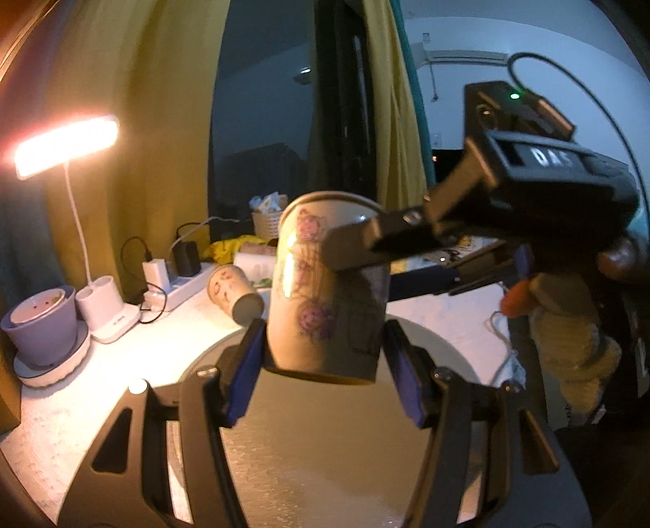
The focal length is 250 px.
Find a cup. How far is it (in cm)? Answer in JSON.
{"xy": [326, 318], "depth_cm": 9.7}
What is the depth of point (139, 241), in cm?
38.7
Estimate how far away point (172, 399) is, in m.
0.066
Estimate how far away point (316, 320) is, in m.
0.096
